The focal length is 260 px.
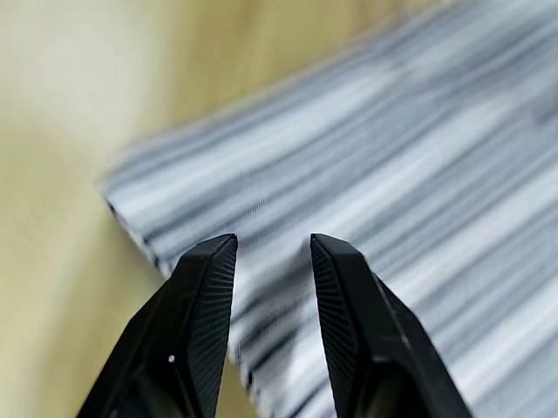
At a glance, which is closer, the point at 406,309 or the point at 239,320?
the point at 406,309

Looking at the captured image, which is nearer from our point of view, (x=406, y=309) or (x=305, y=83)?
(x=406, y=309)

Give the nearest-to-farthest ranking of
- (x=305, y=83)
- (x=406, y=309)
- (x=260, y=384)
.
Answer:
(x=406, y=309), (x=260, y=384), (x=305, y=83)

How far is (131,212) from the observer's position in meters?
0.109

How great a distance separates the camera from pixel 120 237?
0.109 meters

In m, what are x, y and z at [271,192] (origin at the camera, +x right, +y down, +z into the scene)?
(-0.003, -0.012, 0.113)

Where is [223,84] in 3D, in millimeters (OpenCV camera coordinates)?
(-26, -66, 127)

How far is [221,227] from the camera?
0.108 metres

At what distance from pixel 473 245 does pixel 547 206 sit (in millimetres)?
46

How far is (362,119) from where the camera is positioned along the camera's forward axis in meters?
0.126

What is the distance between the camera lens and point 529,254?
0.380 ft

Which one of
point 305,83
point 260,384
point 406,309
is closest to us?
point 406,309

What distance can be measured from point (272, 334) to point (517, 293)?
0.105 meters

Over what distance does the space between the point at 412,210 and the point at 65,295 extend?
0.498 ft

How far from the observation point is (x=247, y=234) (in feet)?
0.355

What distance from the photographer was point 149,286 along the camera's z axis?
106 mm

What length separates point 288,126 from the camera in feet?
0.401

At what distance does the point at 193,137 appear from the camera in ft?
0.385

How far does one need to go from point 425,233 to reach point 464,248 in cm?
1.8

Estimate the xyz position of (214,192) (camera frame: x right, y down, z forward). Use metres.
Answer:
(-0.027, -0.012, 0.111)

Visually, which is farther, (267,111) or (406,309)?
(267,111)

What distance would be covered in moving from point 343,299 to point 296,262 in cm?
4.6
